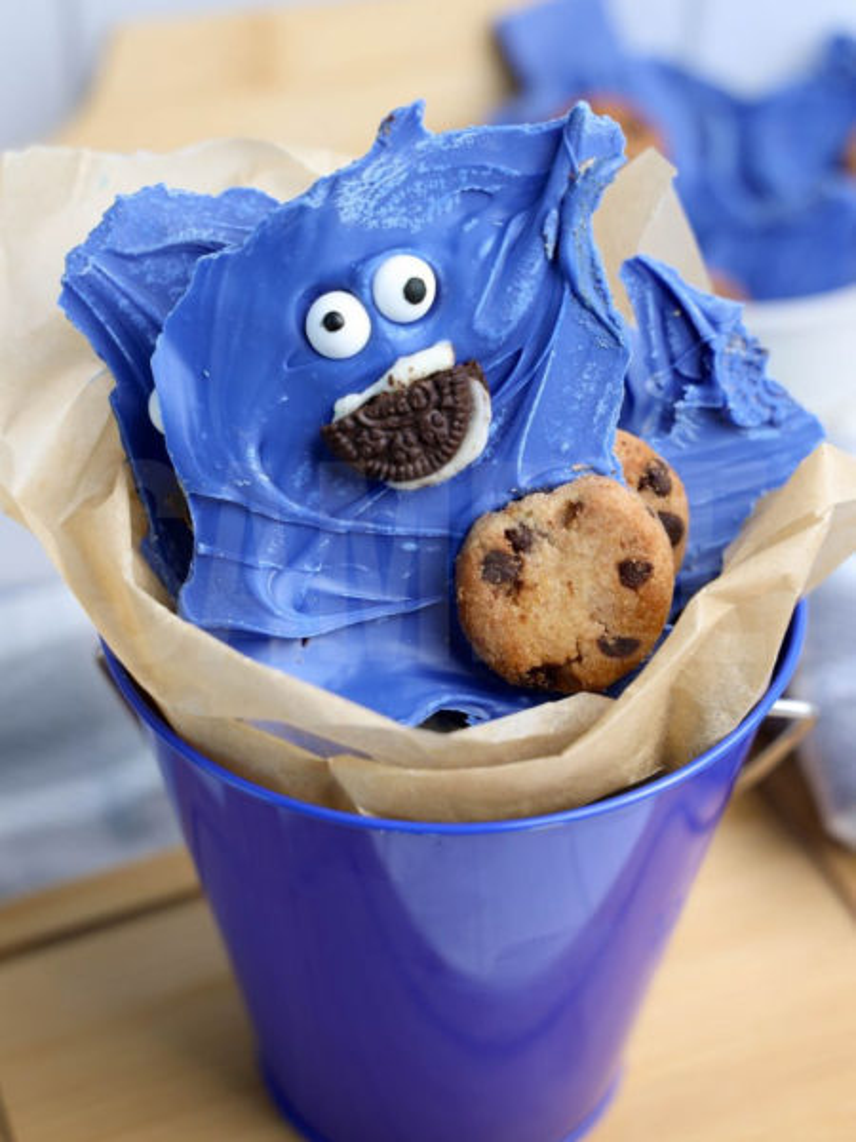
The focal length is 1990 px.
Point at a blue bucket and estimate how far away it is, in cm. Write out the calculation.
Position in the image: (449, 943)
Edges: (233, 960), (678, 914)
Size in pixels = sqrt((678 - 233)**2 + (960 - 914)**2) = 447 px
Real size ~ 7.8 cm
Depth = focal length * real size / size in pixels = 1990 * 7.8 / 447 = 34.7 cm
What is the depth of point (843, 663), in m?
0.442
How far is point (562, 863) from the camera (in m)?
0.326
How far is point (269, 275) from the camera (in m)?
0.324
